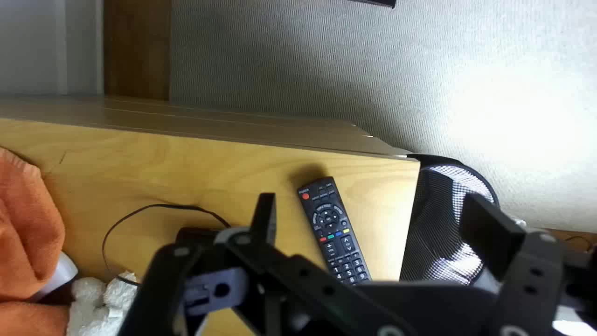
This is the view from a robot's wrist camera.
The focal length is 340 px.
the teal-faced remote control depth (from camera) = not found
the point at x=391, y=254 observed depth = 47 cm
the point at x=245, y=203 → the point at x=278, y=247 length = 8 cm
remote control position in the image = x=331, y=228
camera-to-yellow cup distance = not in the image
